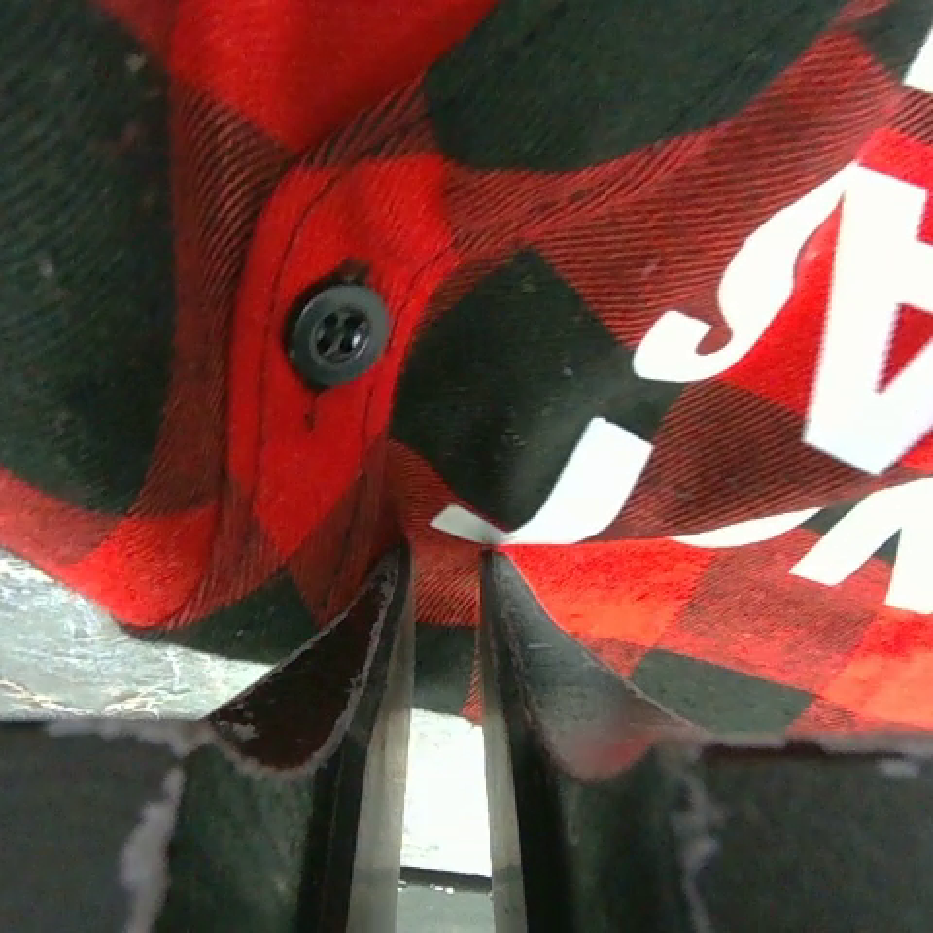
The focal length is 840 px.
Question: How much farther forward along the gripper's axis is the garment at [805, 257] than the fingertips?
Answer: 0.011 m.

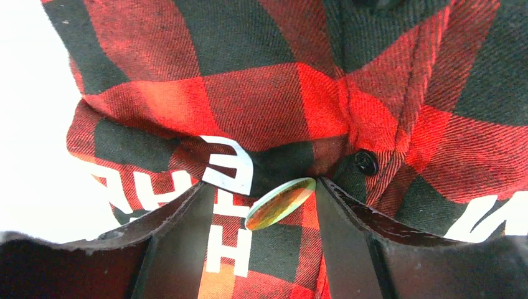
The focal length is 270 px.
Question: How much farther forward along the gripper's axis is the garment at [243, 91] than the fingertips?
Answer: 0.009 m.

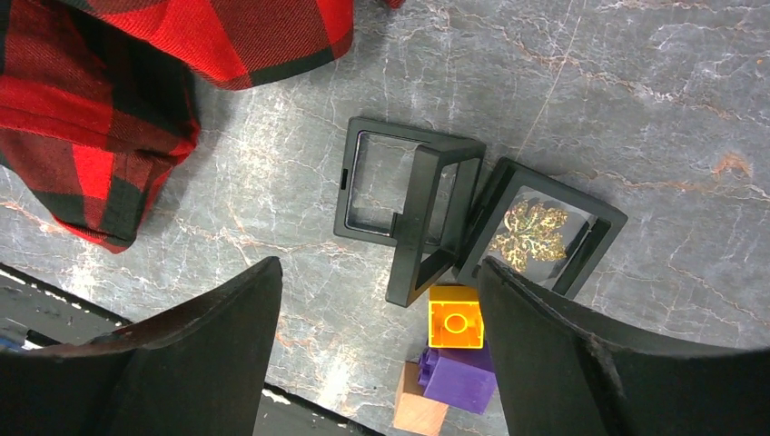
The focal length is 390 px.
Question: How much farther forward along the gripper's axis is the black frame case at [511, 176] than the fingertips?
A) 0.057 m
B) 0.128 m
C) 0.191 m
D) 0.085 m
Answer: A)

